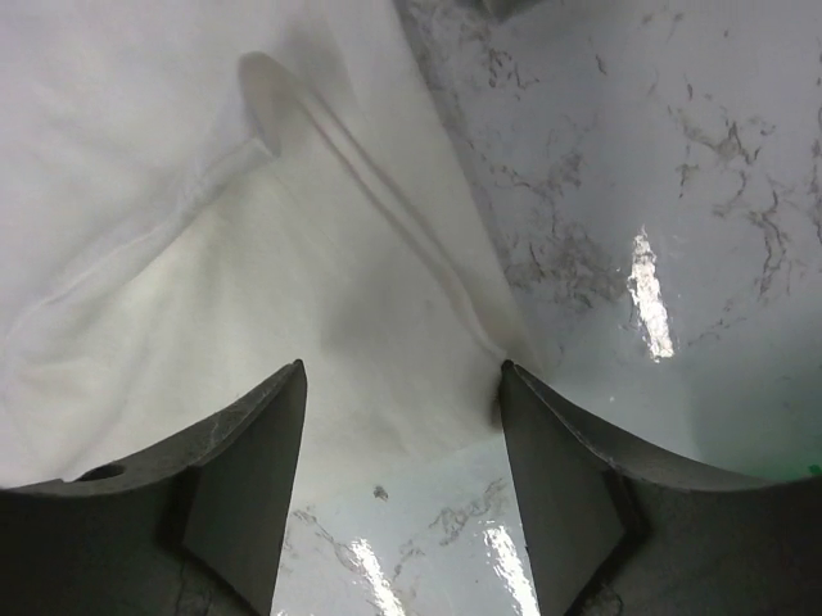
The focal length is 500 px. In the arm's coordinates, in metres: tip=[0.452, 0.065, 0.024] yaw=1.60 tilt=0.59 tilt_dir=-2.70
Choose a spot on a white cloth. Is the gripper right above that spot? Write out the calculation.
White cloth: at (158, 298)
Going straight down, the gripper lands at: (413, 359)
Gap right in the picture ≈ -0.095 m
Gap up in the picture ≈ 0.014 m
Picture right, in the arm's axes = (cos(yaw), sin(yaw)) = (cos(1.60), sin(1.60)) = (-0.029, 1.000)
Picture up, in the arm's axes = (-sin(yaw), cos(yaw)) = (-1.000, -0.029)
Move = gap right × picture right + gap up × picture up = -0.095 × (-0.029, 1.000) + 0.014 × (-1.000, -0.029) = (-0.011, -0.095) m
Goal = tip + move = (0.452, 0.065) + (-0.011, -0.095) = (0.441, -0.030) m
Distance to move = √((-0.011)² + (-0.095)²) = 0.096 m
Lined up (within 0.02 m)? 0.096 ≥ 0.02, so no
